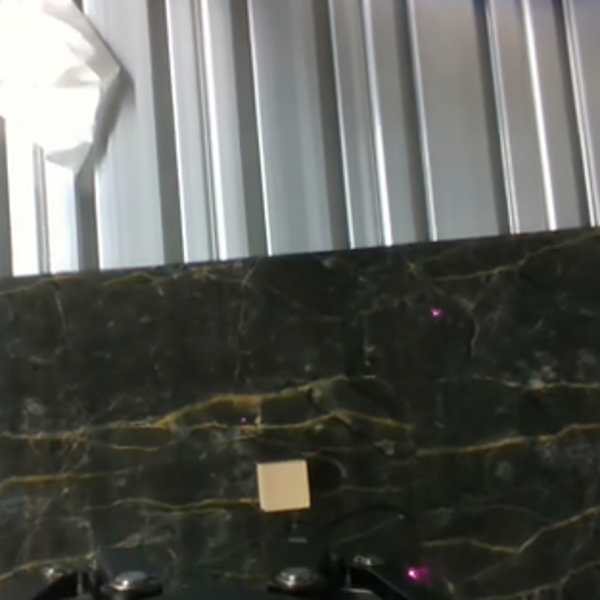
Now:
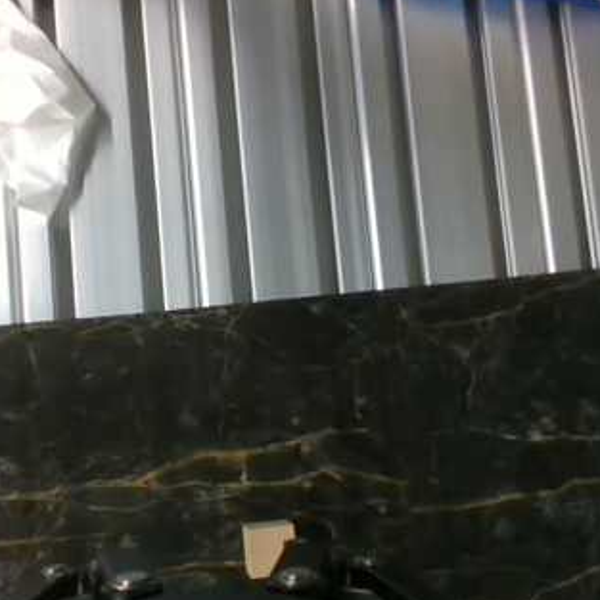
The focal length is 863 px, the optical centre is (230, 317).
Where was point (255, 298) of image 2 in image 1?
[270, 251]
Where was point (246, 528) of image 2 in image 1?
[260, 467]
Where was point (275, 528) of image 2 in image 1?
[288, 466]
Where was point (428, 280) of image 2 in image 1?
[434, 236]
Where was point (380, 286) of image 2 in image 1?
[389, 241]
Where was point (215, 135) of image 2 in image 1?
[233, 97]
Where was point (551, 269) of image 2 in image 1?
[551, 225]
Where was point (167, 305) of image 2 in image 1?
[187, 257]
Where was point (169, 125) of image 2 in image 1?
[189, 88]
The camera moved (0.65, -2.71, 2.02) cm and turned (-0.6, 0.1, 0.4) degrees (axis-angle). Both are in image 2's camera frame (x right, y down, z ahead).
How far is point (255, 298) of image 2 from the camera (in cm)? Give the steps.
In image 1: (270, 251)
Lens distortion: small
With the camera's turn undone = (270, 251) rotated by (0.6, -0.1, -0.4) degrees = (268, 242)
Parallax in y = 242 - 298 = -56 px
Pixels from centre = 242 - 317 = -75 px
Depth = (focal length * move down - pixels from centre * move ahead) / parallax = (863 * (-2.71) - (-75) * 2.02) / (-56) = (-2338.73 - (-151.5)) / (-56) = -2187.23 / (-56) = 39.1 cm
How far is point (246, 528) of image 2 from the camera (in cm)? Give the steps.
In image 1: (260, 467)
Lens distortion: small
With the camera's turn undone = (260, 467) rotated by (0.6, -0.1, -0.4) degrees = (259, 457)
Parallax in y = 457 - 528 = -71 px
Pixels from centre = 457 - 317 = 140 px
Depth = (focal length * move down - pixels from centre * move ahead) / parallax = (863 * (-2.71) - 140 * 2.02) / (-71) = (-2338.73 - 282.8) / (-71) = -2621.53 / (-71) = 36.9 cm
